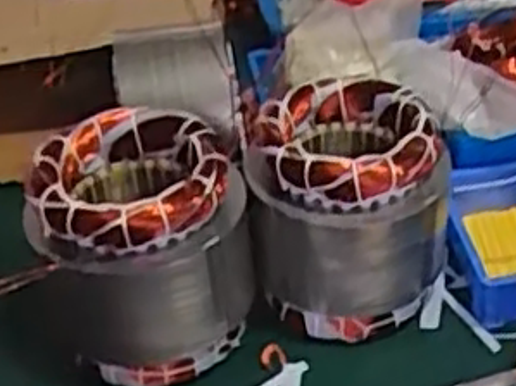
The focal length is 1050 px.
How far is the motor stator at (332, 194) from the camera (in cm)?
81.7
